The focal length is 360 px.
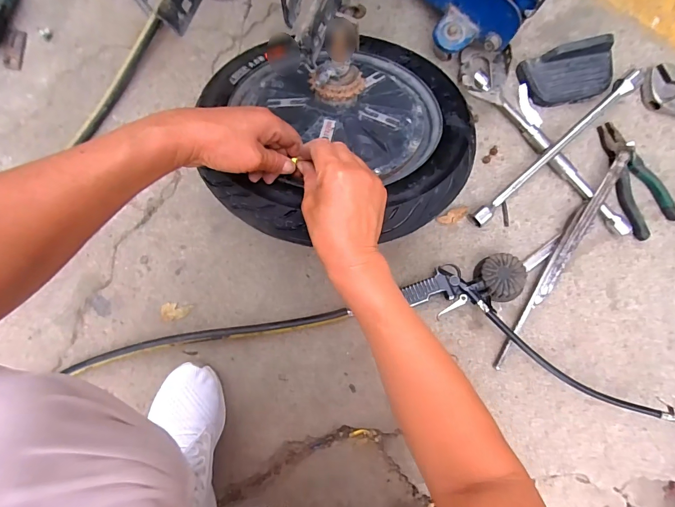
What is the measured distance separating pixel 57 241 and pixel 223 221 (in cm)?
32.0

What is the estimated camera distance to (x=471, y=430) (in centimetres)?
29.9

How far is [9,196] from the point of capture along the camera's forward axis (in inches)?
8.81

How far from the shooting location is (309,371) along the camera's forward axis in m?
0.554

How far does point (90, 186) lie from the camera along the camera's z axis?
0.826 feet

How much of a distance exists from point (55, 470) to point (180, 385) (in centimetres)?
35.7

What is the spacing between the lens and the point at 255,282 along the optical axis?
56.8 cm

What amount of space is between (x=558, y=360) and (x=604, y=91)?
439 mm

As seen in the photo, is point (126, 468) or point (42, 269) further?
point (42, 269)

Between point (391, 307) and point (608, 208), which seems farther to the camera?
point (608, 208)

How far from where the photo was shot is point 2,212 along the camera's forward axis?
0.719 feet

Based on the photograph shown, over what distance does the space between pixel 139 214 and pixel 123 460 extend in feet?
1.434

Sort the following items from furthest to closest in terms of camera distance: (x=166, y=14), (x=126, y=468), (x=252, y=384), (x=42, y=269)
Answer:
(x=252, y=384), (x=166, y=14), (x=42, y=269), (x=126, y=468)

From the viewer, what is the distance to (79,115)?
0.564 m

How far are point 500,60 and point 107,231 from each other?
2.213 ft

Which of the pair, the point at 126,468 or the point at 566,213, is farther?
the point at 566,213

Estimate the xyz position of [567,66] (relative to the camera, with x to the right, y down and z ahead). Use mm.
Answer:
(361, -293, 561)

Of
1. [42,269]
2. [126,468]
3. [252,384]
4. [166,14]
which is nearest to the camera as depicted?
[126,468]

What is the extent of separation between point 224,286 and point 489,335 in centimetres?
42.8

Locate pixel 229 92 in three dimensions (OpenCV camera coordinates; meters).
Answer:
(-0.140, -0.208, 0.461)

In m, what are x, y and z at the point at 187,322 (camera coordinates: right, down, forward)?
(-0.233, 0.107, 0.555)

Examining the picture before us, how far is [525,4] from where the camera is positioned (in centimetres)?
47.5

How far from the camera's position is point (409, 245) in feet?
1.905
